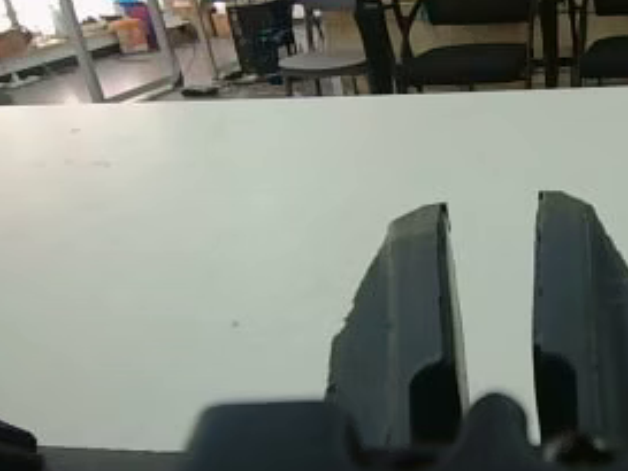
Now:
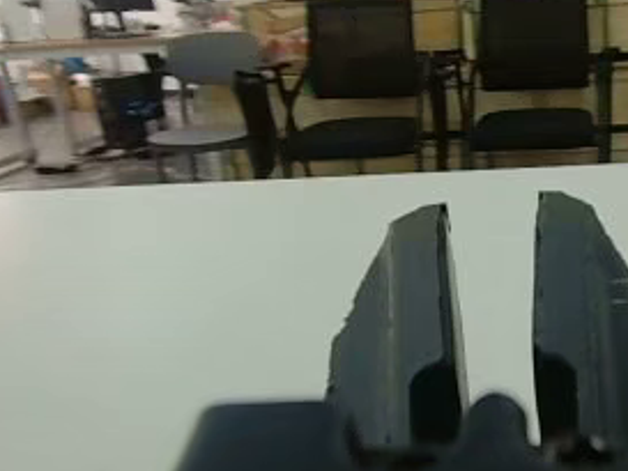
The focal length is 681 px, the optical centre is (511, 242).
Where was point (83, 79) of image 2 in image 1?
[221, 6]
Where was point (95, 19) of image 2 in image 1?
out of view
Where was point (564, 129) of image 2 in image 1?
out of view
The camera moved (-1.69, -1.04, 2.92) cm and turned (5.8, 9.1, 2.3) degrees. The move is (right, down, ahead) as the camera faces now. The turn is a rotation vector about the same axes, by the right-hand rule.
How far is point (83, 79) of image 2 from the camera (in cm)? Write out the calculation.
In image 1: (221, 6)
Lens distortion: small
Without the rotation = (221, 6) rotated by (-5.8, -9.1, -2.3) degrees = (85, 79)
Disparity in x = 85 - 83 = 2 px, too small to triangulate
Estimated depth ≈ 356.6 cm
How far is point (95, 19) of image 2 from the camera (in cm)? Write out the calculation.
In image 1: out of view, so can't triangulate
Estimated depth ≈ 321.0 cm
